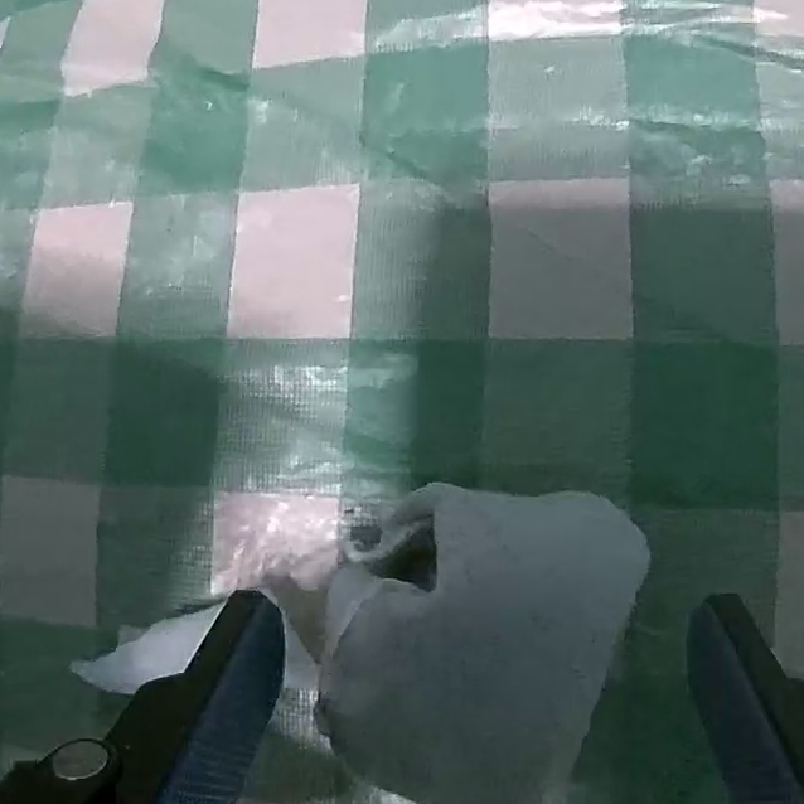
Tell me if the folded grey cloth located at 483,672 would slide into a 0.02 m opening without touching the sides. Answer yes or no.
No.
